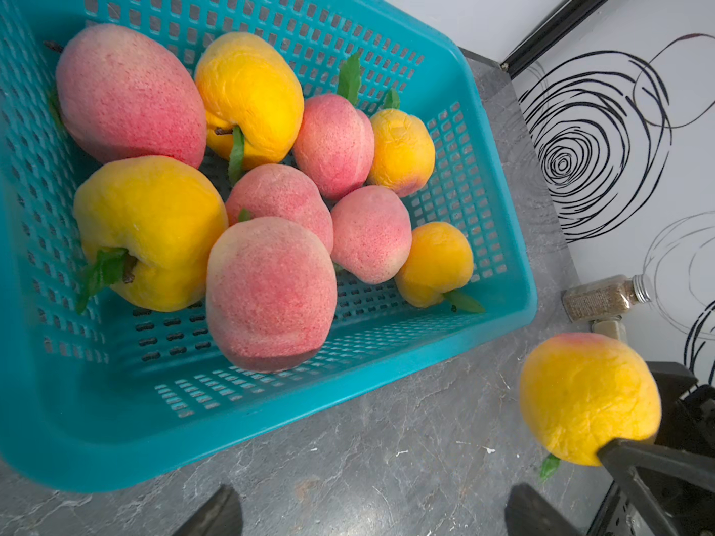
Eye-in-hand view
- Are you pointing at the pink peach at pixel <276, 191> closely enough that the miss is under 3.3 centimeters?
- no
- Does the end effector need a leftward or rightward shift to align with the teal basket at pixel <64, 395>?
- The answer is left.
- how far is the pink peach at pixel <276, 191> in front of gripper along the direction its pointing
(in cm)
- Looks like 16.7 centimeters.
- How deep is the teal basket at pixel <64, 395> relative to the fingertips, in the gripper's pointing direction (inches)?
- Around 1.3 inches to go.
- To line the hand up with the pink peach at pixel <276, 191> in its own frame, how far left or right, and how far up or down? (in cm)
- It's 6.3 centimeters to the left and 5.1 centimeters up.
